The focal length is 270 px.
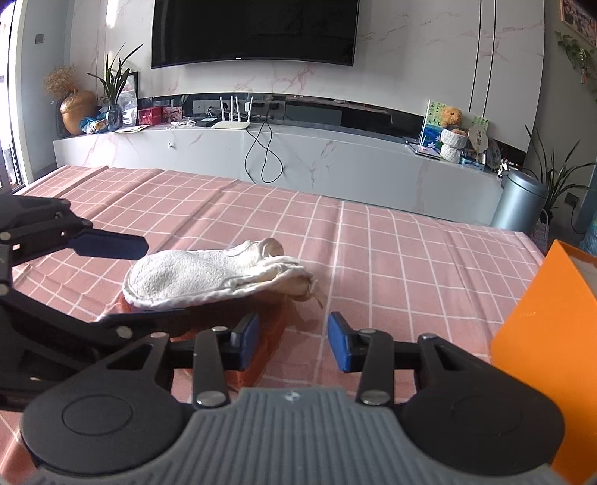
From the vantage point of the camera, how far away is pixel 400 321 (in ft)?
0.73

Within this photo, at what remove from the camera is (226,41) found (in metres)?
1.14

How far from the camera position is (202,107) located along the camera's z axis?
4.770 feet

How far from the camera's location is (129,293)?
0.558ft

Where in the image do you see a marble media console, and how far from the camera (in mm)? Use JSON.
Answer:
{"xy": [335, 157], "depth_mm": 1265}

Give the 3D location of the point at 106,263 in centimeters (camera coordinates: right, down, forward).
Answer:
(-20.6, 1.5, 25.9)

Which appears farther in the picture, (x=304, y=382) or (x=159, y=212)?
(x=159, y=212)

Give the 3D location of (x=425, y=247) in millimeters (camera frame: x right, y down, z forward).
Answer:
(164, -3, 319)

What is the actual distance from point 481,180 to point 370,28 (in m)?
0.96

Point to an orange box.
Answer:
(544, 328)

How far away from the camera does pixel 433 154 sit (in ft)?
4.04

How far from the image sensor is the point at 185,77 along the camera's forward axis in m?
1.36

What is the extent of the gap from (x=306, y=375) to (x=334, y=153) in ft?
4.01

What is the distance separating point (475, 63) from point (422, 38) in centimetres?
32.8

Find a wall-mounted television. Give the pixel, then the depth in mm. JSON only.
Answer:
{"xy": [253, 29], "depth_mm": 1088}

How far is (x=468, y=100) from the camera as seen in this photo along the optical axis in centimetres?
113.8

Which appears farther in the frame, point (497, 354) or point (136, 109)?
point (136, 109)

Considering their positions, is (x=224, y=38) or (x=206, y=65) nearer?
(x=224, y=38)

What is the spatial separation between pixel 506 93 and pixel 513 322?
5.395 feet

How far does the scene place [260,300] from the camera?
181 millimetres

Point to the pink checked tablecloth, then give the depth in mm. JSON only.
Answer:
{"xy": [373, 238], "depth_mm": 330}
